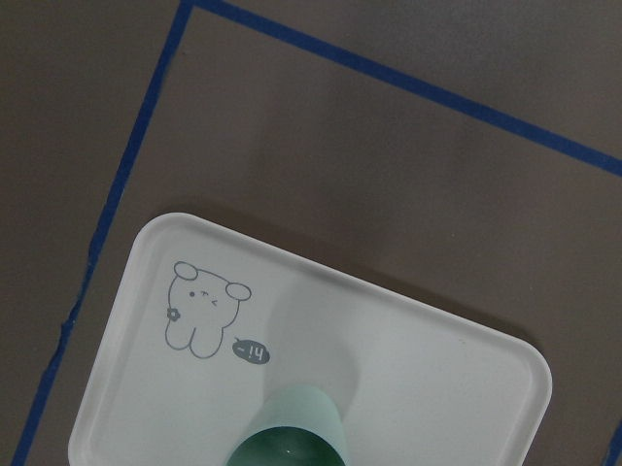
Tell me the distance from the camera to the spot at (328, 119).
About 31.6 cm.
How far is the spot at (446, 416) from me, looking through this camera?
About 32.2 cm.
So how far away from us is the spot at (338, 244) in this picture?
About 32.2 cm.
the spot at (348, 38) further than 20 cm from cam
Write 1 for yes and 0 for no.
1
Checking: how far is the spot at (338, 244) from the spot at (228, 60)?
About 15.2 cm.
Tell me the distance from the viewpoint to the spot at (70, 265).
About 33.7 cm.
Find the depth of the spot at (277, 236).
About 32.4 cm.
